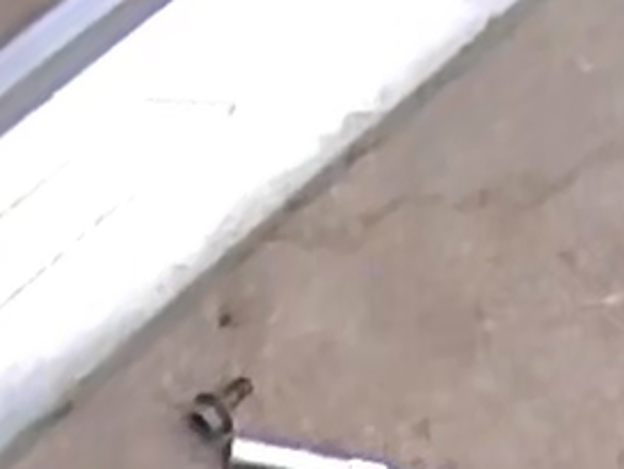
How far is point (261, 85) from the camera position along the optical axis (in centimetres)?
52.2

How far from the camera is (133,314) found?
0.52 metres

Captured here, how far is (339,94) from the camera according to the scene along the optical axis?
536 millimetres

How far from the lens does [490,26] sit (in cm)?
55.8

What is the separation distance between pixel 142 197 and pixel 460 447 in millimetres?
127

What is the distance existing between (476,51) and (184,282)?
0.419 ft

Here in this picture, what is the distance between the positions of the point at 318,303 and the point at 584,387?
0.09 m

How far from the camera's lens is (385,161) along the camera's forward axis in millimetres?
550

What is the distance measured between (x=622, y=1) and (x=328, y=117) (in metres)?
0.12

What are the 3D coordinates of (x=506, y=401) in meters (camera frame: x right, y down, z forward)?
(0.061, 0.053, 0.539)

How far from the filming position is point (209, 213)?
52.0cm

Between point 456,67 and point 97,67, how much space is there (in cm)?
12.2

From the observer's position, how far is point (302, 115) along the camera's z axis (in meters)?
0.53

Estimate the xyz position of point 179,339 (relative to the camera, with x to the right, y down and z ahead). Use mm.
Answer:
(-42, 33, 530)

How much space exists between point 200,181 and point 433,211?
0.08 meters

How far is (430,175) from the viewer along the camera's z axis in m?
0.55

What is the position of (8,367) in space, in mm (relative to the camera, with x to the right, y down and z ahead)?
(-91, 40, 497)

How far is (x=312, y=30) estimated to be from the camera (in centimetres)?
53.0
